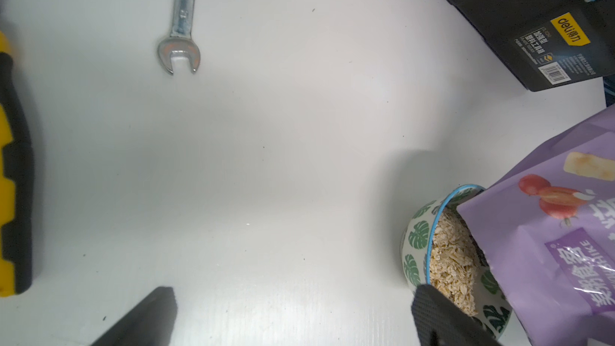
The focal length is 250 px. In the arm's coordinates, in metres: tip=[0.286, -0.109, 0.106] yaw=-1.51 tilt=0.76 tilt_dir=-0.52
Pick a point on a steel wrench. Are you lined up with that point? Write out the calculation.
Steel wrench: at (177, 46)
Where the gripper would land, going straight down: (232, 248)
Offset right in the picture ≈ -0.042 m
Offset up in the picture ≈ 0.130 m
Picture right, in the arm's axes = (cos(yaw), sin(yaw)) = (cos(-1.51), sin(-1.51)) = (0.061, -0.998)
Picture up, in the arm's axes = (-sin(yaw), cos(yaw)) = (0.998, 0.061)
Move = offset right × picture right + offset up × picture up = -0.042 × (0.061, -0.998) + 0.130 × (0.998, 0.061) = (0.127, 0.050) m
Target = tip + move = (0.286, -0.109) + (0.127, 0.050) = (0.413, -0.059) m
Length of the move = √(0.127² + 0.050²) = 0.136 m
Lined up (within 0.02 m)? 0.136 ≥ 0.02, so no
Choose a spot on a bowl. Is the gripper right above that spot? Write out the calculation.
Bowl: at (416, 243)
Where the gripper would land, going straight down: (232, 248)
Offset right in the picture ≈ 0.136 m
Offset up in the picture ≈ -0.001 m
Picture right, in the arm's axes = (cos(yaw), sin(yaw)) = (cos(-1.51), sin(-1.51)) = (0.061, -0.998)
Picture up, in the arm's axes = (-sin(yaw), cos(yaw)) = (0.998, 0.061)
Move = offset right × picture right + offset up × picture up = 0.136 × (0.061, -0.998) + (-0.001) × (0.998, 0.061) = (0.007, -0.136) m
Target = tip + move = (0.286, -0.109) + (0.007, -0.136) = (0.293, -0.245) m
Length of the move = √(0.007² + (-0.136)²) = 0.136 m
Lined up (within 0.02 m)? 0.136 ≥ 0.02, so no
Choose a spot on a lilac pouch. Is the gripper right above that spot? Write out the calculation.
Lilac pouch: at (561, 222)
Where the gripper would land, going straight down: (232, 248)
Offset right in the picture ≈ 0.197 m
Offset up in the picture ≈ 0.017 m
Picture right, in the arm's axes = (cos(yaw), sin(yaw)) = (cos(-1.51), sin(-1.51)) = (0.061, -0.998)
Picture up, in the arm's axes = (-sin(yaw), cos(yaw)) = (0.998, 0.061)
Move = offset right × picture right + offset up × picture up = 0.197 × (0.061, -0.998) + 0.017 × (0.998, 0.061) = (0.029, -0.196) m
Target = tip + move = (0.286, -0.109) + (0.029, -0.196) = (0.315, -0.305) m
Length of the move = √(0.029² + (-0.196)²) = 0.198 m
Lined up (within 0.02 m)? 0.198 ≥ 0.02, so no
